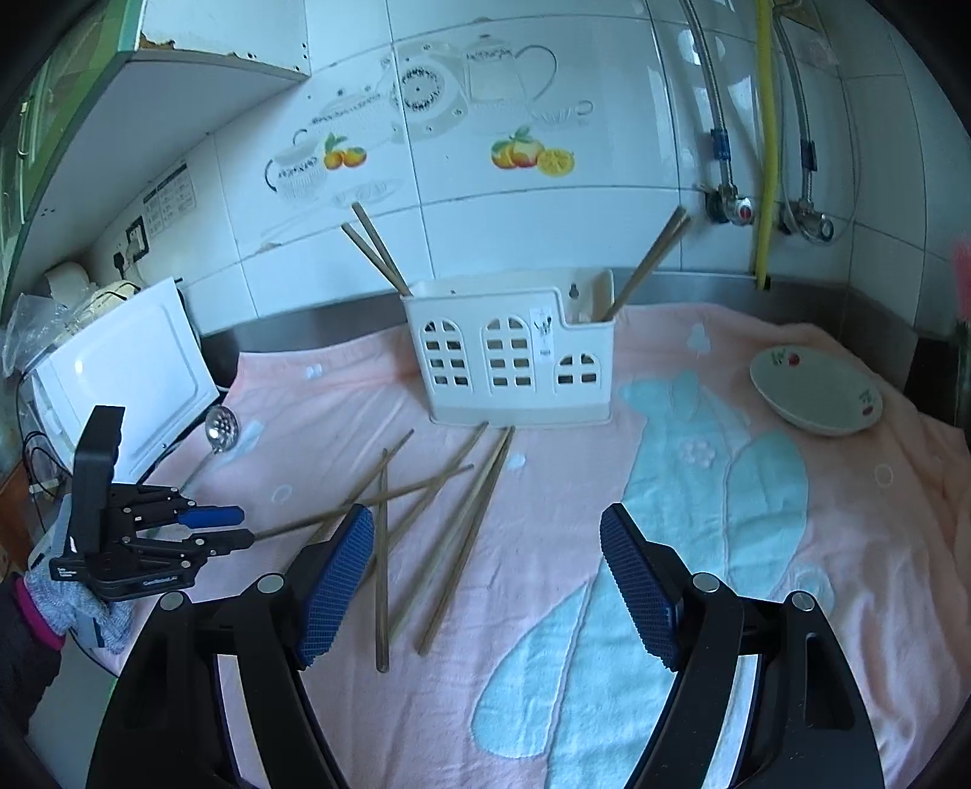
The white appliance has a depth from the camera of 44.0 cm.
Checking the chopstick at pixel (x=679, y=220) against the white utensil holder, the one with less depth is the chopstick.
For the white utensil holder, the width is 18.7 cm.
